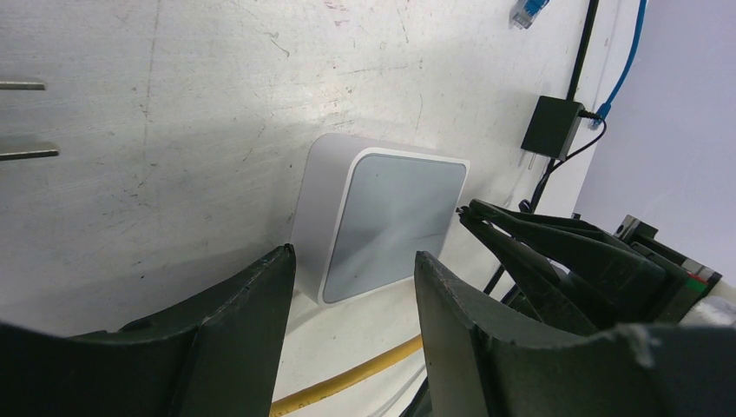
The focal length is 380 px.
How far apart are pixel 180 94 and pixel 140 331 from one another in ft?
0.214

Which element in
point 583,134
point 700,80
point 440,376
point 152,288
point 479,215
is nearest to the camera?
point 440,376

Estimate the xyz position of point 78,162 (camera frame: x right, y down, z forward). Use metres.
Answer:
(-0.070, -0.012, 0.090)

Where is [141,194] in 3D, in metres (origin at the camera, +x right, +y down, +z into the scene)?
(-0.063, -0.005, 0.104)

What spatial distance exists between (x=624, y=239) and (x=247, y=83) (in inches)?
8.93

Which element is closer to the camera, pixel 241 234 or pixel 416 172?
pixel 241 234

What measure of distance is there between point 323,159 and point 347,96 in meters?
0.030

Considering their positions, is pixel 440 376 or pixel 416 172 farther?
pixel 416 172

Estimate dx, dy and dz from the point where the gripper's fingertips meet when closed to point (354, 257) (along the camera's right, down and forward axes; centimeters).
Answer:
(0.1, 0.1, 0.3)

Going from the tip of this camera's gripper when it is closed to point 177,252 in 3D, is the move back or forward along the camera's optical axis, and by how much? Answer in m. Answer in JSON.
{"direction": "back", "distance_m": 0.030}

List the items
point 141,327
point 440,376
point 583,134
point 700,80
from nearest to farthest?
point 141,327, point 440,376, point 583,134, point 700,80

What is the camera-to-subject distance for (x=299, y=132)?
139mm

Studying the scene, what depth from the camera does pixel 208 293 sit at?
0.317 feet

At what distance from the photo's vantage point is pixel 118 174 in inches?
3.86

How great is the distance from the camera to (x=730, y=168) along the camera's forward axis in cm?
56.3

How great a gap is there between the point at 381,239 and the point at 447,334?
79mm

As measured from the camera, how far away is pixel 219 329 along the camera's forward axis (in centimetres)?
7.7

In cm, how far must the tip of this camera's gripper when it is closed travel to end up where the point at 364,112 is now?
6.2

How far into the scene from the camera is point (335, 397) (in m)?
0.241

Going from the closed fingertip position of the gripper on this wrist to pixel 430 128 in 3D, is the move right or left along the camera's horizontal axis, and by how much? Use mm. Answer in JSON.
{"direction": "right", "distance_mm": 41}

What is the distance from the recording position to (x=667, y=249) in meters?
0.186

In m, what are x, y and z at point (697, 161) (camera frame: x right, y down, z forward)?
(0.524, -0.082, 0.586)

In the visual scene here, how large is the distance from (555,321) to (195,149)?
181mm

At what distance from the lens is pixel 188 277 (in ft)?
0.413

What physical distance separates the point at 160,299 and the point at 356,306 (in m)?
0.118

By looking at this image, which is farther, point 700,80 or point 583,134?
point 700,80

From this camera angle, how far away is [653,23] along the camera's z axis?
0.565 meters
